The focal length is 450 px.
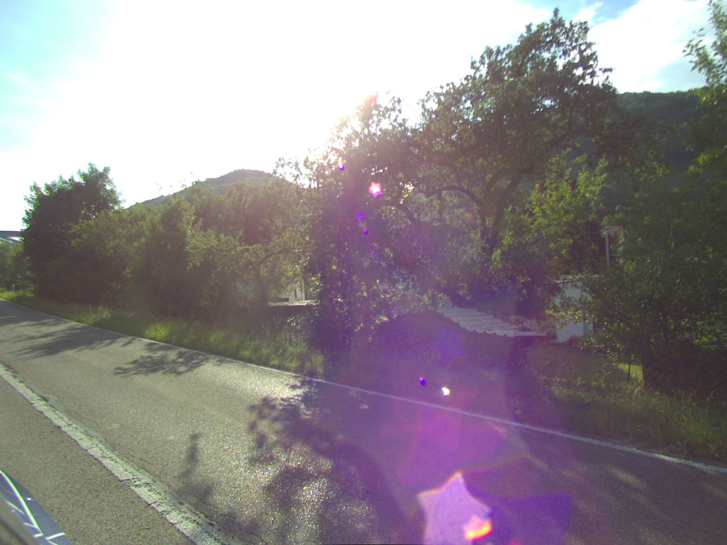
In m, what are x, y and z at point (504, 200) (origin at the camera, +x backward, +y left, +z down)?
(-11.82, -3.73, -1.84)

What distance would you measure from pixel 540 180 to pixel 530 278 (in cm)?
272

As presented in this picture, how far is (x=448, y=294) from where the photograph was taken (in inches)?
446

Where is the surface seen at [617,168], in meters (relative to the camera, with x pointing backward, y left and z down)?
(-8.31, -4.76, -1.89)

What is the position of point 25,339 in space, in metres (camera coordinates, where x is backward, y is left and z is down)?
(-11.68, 8.47, 1.65)

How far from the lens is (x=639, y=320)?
6.46 meters

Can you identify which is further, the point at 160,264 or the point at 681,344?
the point at 160,264

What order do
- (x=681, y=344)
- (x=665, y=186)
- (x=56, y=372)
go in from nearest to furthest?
(x=681, y=344) → (x=665, y=186) → (x=56, y=372)

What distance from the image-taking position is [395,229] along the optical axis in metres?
9.72

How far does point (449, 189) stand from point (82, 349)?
886cm

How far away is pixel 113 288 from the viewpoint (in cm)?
2377

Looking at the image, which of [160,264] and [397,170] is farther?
[160,264]

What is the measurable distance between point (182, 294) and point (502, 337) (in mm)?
12439

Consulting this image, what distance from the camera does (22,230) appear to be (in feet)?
93.3

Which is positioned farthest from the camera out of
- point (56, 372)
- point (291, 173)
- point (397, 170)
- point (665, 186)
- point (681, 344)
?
point (291, 173)

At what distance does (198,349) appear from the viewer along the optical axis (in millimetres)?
9584

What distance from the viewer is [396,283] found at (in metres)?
9.15

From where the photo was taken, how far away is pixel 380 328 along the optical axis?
988 centimetres

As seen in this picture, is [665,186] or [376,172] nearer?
[665,186]

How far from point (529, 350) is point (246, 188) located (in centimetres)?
1698

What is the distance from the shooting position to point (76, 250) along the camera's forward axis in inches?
1111

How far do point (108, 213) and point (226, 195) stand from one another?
1385 cm

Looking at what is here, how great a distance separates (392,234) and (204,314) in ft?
32.3
